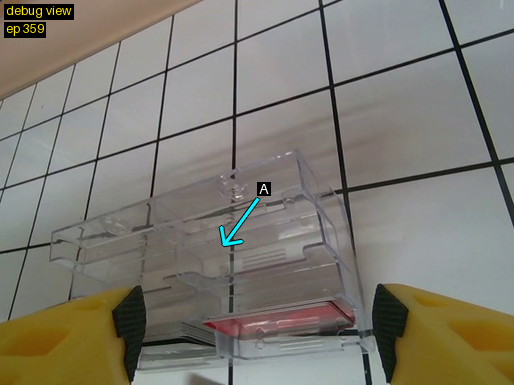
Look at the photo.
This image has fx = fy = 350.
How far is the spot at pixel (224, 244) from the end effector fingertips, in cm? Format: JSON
{"result_cm": 21.3}
